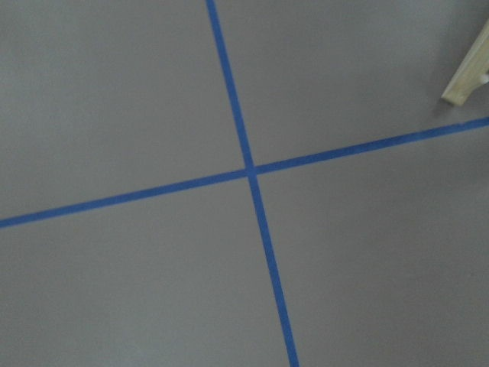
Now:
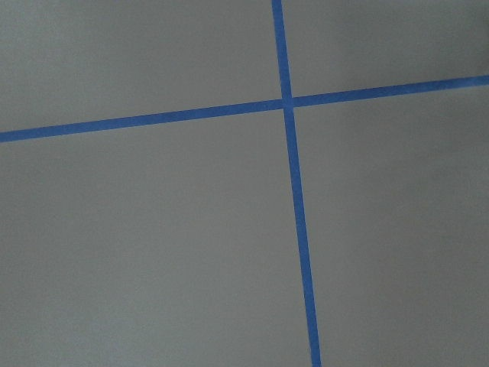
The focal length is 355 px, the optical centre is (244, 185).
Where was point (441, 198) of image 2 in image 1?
[400, 244]
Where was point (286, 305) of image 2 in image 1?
[269, 354]
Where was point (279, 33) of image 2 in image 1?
[238, 111]
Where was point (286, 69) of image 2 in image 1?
[247, 142]
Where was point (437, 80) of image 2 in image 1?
[384, 138]
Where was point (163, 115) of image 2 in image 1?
[144, 192]
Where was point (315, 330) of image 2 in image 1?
out of view
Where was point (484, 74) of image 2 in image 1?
[427, 128]
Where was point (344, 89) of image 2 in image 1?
[300, 155]
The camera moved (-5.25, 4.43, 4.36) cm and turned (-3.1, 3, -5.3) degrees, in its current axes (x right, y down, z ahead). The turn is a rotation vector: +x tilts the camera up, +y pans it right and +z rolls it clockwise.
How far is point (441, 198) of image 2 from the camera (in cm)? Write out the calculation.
In image 1: (400, 244)
Lens distortion: small
With the camera's turn undone = (400, 244) rotated by (3.1, -3, 5.3) degrees = (372, 236)
Shift in x = 372 - 441 = -69 px
Pixels from centre = 372 - 244 = 128 px
Depth = (focal length * move right - pixels from centre * move ahead) / shift = (355 * (-5.25) - 128 * 4.36) / (-69) = (-1863.75 - 558.08) / (-69) = -2421.83 / (-69) = 35.1 cm
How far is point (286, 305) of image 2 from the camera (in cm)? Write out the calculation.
In image 1: (269, 354)
Lens distortion: small
With the camera's turn undone = (269, 354) rotated by (3.1, -3, 5.3) degrees = (236, 332)
Shift in x = 236 - 286 = -50 px
Pixels from centre = 236 - 244 = -8 px
Depth = (focal length * move right - pixels from centre * move ahead) / shift = (355 * (-5.25) - (-8) * 4.36) / (-50) = (-1863.75 - (-34.88)) / (-50) = -1828.87 / (-50) = 36.6 cm
